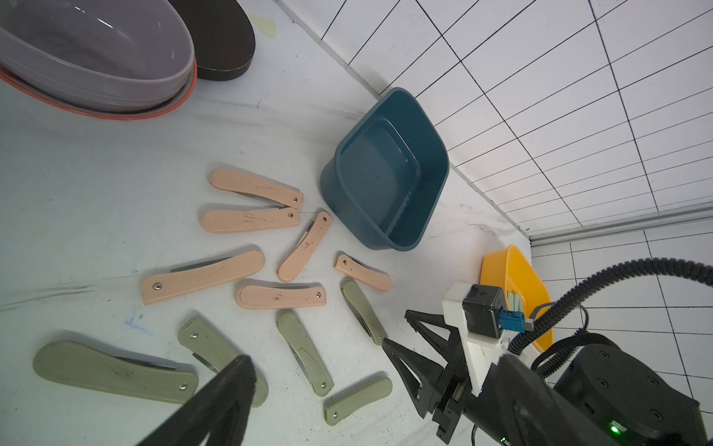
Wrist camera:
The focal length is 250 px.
How close are the fingertips to the bowl at [107, 54], distance-wise?
[1] 7 inches
[2] 12 inches
2

